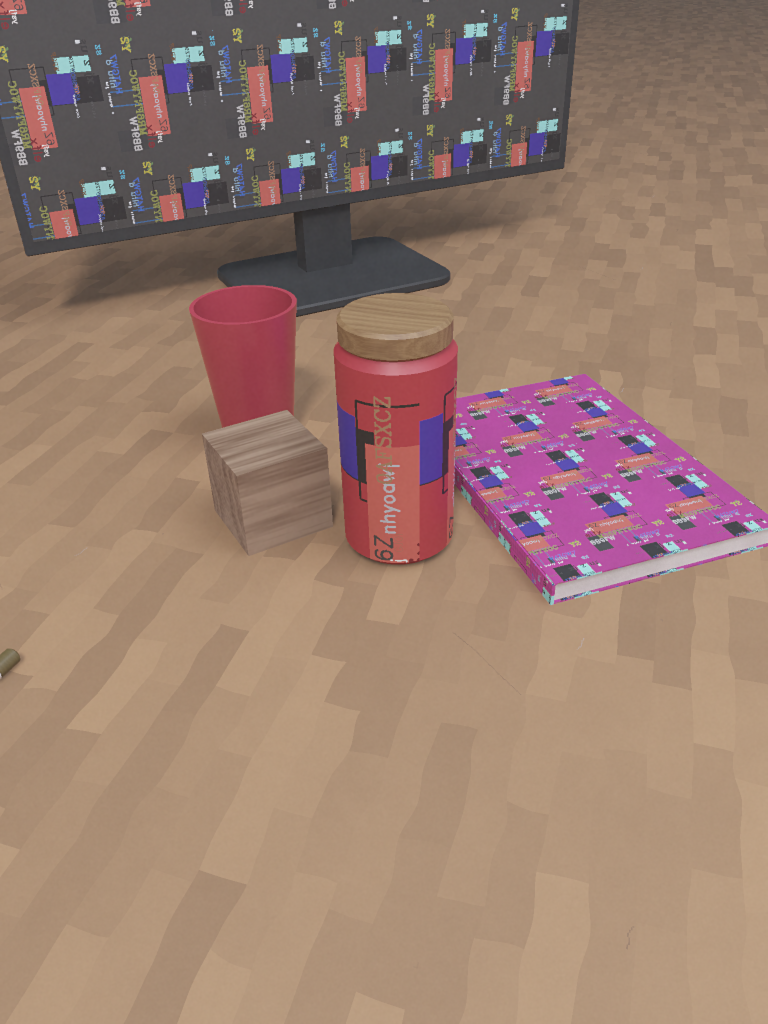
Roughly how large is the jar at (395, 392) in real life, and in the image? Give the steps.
True size ≈ 15.4 cm
Edges: (395, 293), (395, 564)
Apparent size = 564 - 293 = 271 px
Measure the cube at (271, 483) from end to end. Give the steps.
True size ≈ 8.1 cm
Edges: (254, 419), (288, 541)
Apparent size = √((288 - 254)² + (541 - 419)²) = 127 px
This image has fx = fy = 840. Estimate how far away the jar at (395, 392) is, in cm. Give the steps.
Distance = focal length × true size / apparent size = 840 × 15.4 / 271 = 47.7 cm
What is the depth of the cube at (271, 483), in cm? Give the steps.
Distance = focal length × true size / apparent size = 840 × 8.1 / 127 = 53.6 cm
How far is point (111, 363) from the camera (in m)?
0.75
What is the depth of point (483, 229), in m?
1.05
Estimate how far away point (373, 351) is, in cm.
42.1
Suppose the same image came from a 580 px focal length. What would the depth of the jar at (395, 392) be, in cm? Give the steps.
Distance = focal length × true size / apparent size = 580 × 15.4 / 271 = 33.0 cm
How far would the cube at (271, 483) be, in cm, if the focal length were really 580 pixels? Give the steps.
Distance = focal length × true size / apparent size = 580 × 8.1 / 127 = 37.0 cm
